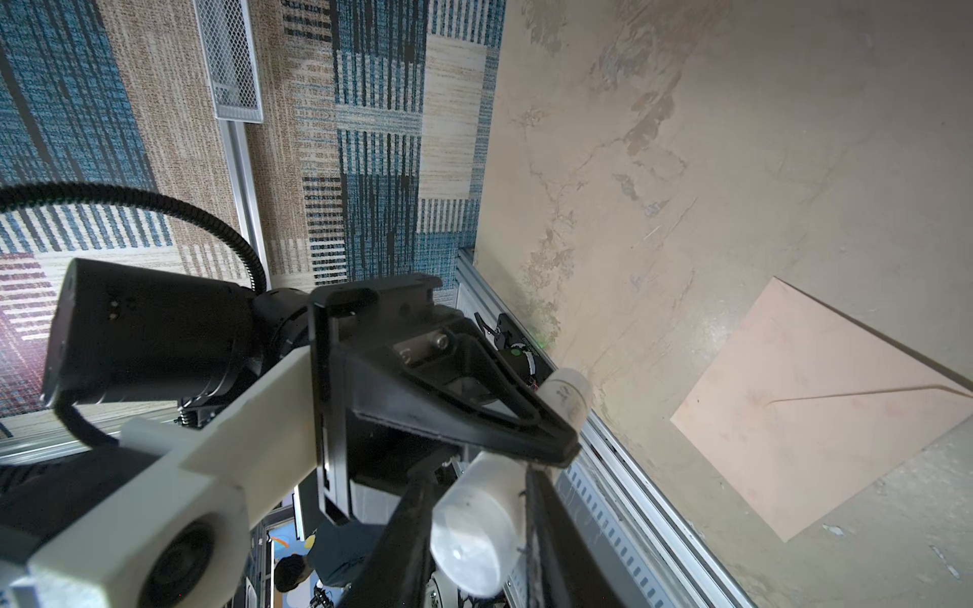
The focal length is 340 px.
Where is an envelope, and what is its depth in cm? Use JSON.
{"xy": [812, 406], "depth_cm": 24.2}
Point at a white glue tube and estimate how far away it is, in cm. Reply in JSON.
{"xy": [478, 539], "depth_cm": 9.0}
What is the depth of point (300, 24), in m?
0.479
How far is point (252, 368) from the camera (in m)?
0.184
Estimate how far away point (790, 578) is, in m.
0.269
